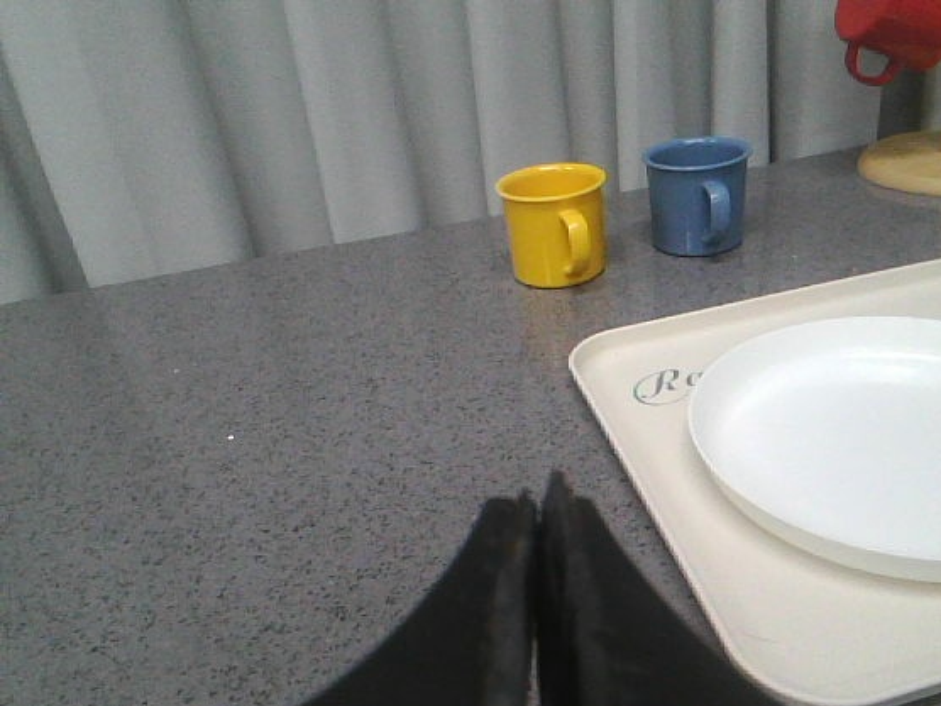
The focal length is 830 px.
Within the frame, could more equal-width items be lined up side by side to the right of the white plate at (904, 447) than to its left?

no

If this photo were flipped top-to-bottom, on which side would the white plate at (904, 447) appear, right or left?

right

